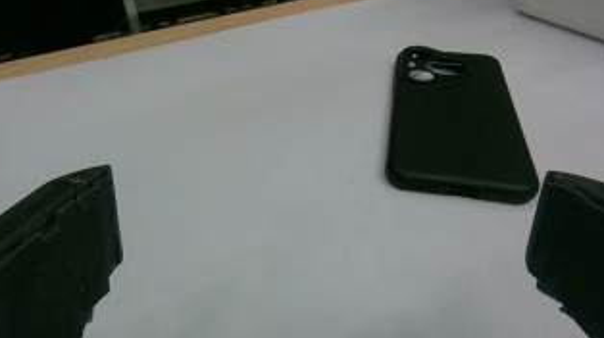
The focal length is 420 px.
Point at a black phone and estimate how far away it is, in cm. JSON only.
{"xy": [458, 154], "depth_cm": 23.1}
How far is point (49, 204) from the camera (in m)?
0.072
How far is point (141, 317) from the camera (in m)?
0.172
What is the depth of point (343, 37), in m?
0.388
